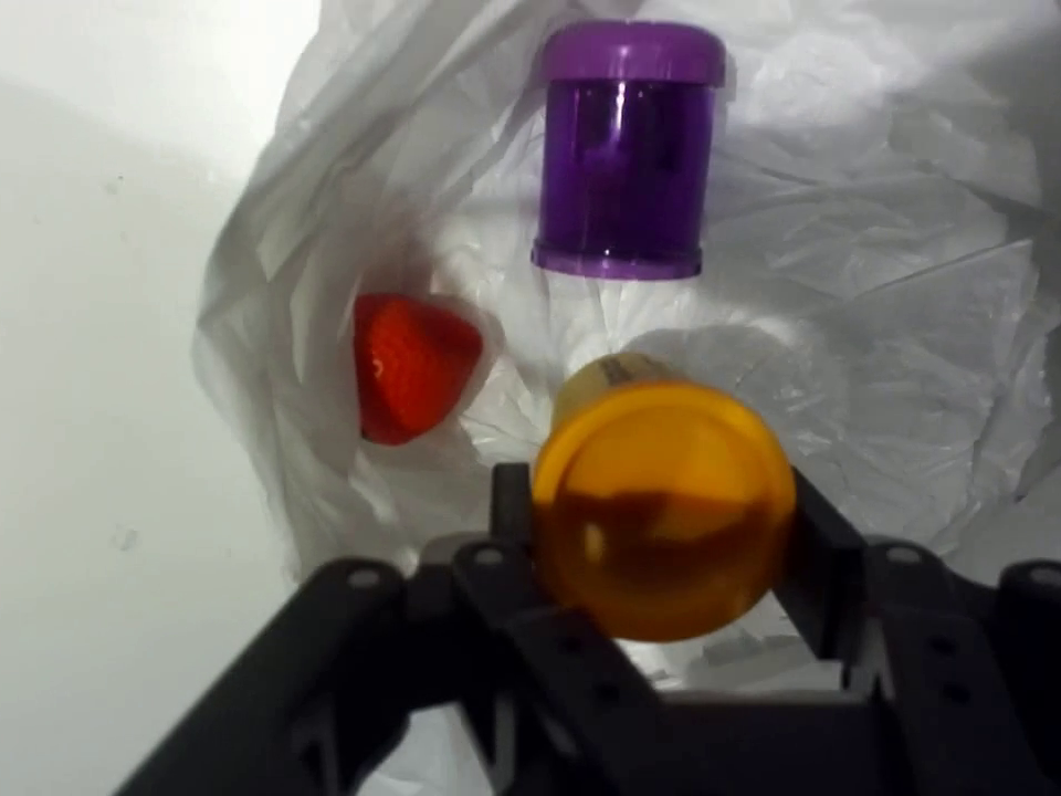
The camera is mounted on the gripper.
To grasp the orange-yellow lid at (x=665, y=484), what opening width is needed? Roughly is fine. 5 centimetres.
Can you tell me which is farther away, the orange-yellow lid at (x=665, y=484) or the purple container at (x=636, y=73)? The purple container.
